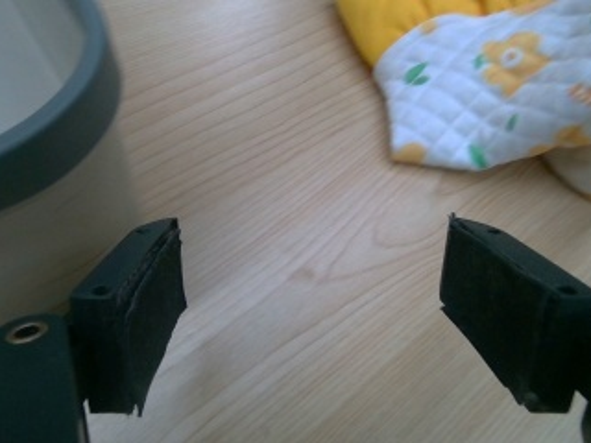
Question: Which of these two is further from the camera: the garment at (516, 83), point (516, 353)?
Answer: garment at (516, 83)

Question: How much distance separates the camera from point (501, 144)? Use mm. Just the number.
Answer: 183

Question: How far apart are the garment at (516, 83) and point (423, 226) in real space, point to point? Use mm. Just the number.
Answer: 77

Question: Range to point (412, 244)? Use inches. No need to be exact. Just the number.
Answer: 7

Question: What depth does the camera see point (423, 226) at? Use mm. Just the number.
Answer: 183

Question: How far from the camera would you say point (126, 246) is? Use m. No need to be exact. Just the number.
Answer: 0.08

